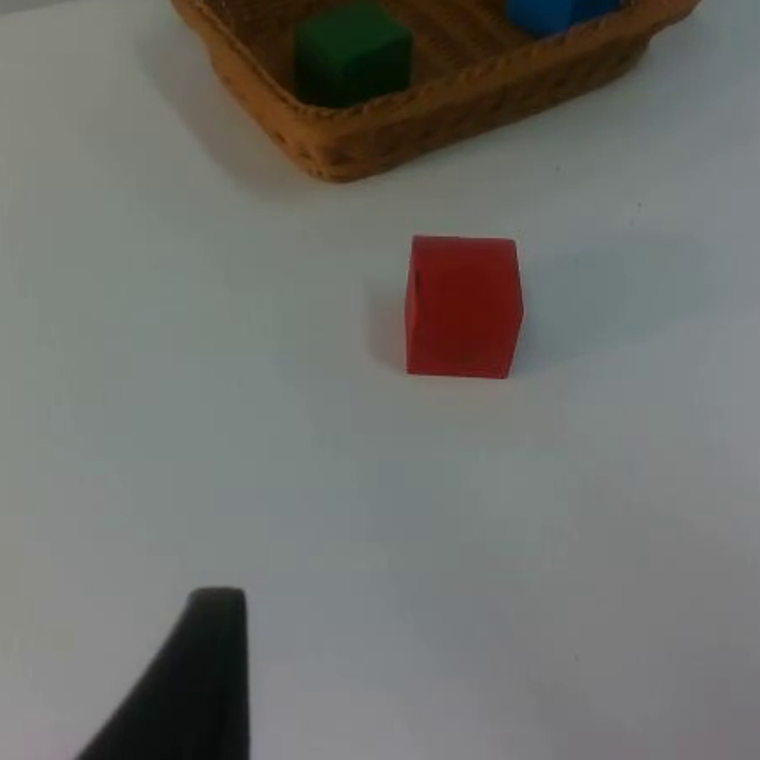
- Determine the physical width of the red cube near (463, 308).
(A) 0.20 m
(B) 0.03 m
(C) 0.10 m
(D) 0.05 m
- D
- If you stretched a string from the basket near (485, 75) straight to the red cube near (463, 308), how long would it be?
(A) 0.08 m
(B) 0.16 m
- B
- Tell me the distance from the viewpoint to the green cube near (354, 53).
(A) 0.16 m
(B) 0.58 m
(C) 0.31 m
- B
